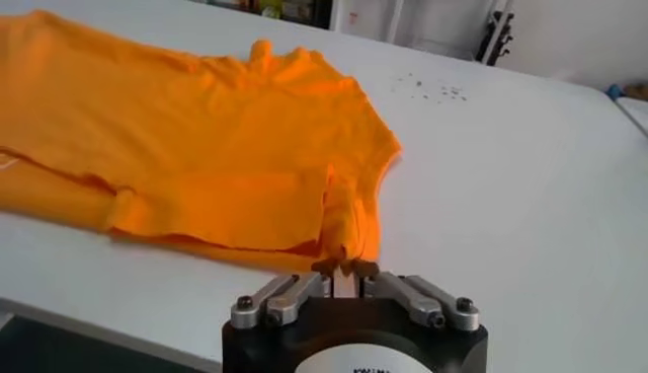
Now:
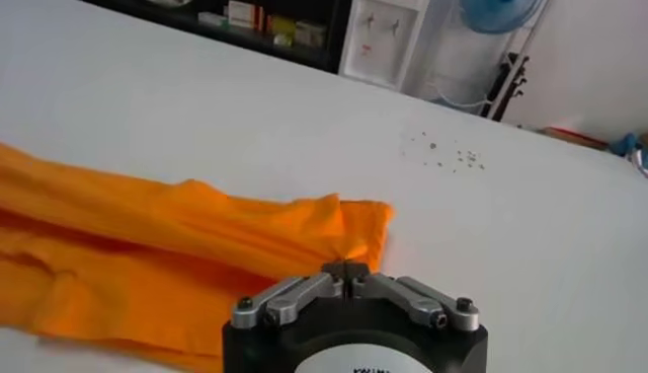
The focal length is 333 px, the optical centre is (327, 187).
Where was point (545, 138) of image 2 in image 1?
[523, 75]
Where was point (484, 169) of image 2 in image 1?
[467, 100]
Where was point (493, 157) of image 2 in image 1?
[474, 91]
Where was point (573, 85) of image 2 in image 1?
[559, 41]
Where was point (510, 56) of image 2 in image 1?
[495, 14]
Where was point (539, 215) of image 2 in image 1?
[515, 133]
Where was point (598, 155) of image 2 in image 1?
[572, 87]
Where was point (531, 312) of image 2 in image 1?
[505, 199]
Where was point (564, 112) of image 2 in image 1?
[551, 68]
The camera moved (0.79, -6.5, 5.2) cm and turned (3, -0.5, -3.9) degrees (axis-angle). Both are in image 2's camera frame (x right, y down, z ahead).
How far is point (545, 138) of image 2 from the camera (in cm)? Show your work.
Match in image 1: (523, 75)
Lens distortion: small
With the camera's turn undone = (523, 75) rotated by (-3, 0.5, 3.9) degrees = (530, 107)
Shift in y = 107 - 138 = -31 px
Pixels from centre = 107 - 187 = -80 px
Depth = (focal length · move down - pixels from centre · move ahead) / shift = (333 · (-6.5) - (-80) · 5.2) / (-31) = (-2164.5 - (-416)) / (-31) = -1748.5 / (-31) = 56.4 cm
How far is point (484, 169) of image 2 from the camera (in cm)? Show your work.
Match in image 1: (467, 100)
Lens distortion: small
With the camera's turn undone = (467, 100) rotated by (-3, 0.5, 3.9) degrees = (474, 128)
Shift in y = 128 - 169 = -41 px
Pixels from centre = 128 - 187 = -59 px
Depth = (focal length · move down - pixels from centre · move ahead) / shift = (333 · (-6.5) - (-59) · 5.2) / (-41) = (-2164.5 - (-306.8)) / (-41) = -1857.7 / (-41) = 45.3 cm
